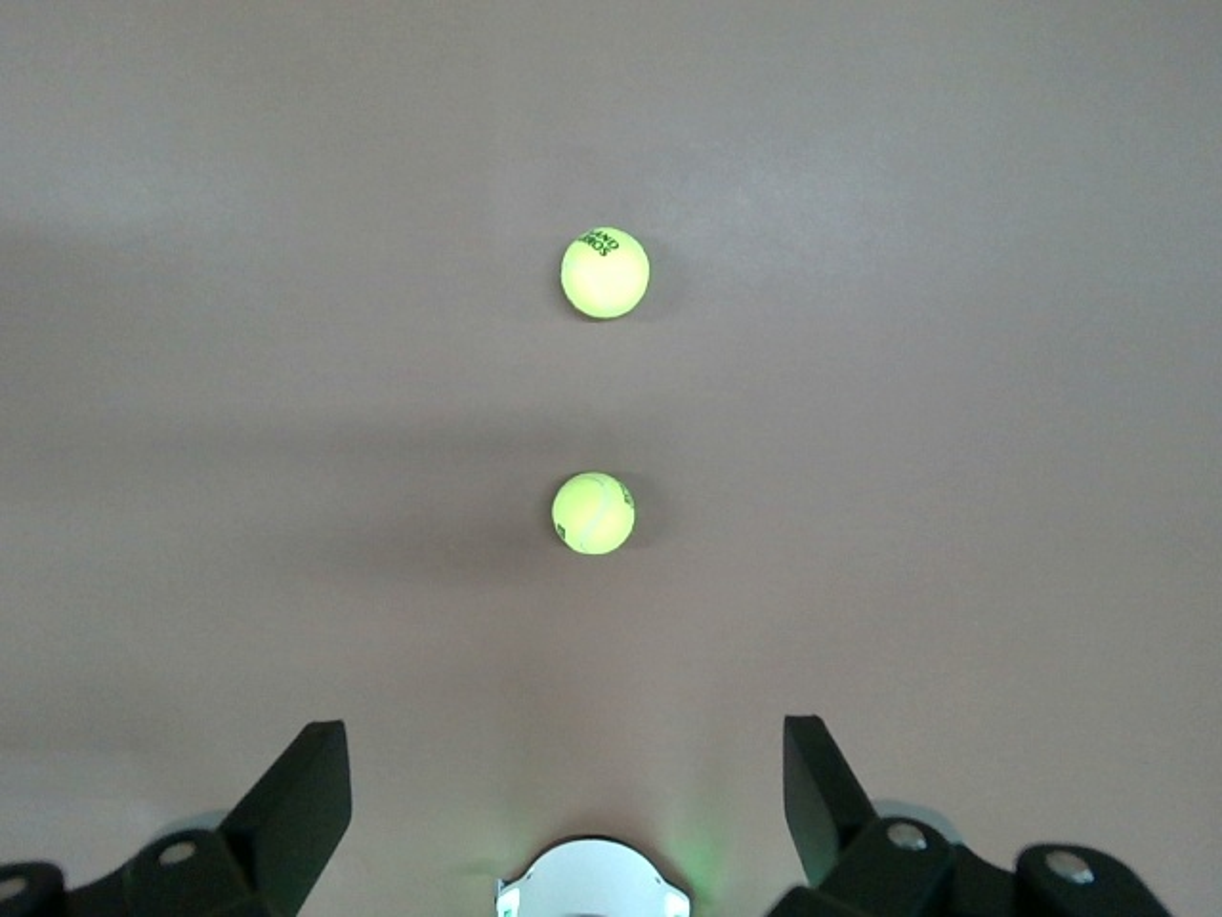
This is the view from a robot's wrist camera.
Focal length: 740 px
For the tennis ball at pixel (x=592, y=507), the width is 0.067 m.
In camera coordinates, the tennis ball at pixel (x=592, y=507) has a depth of 0.593 m.
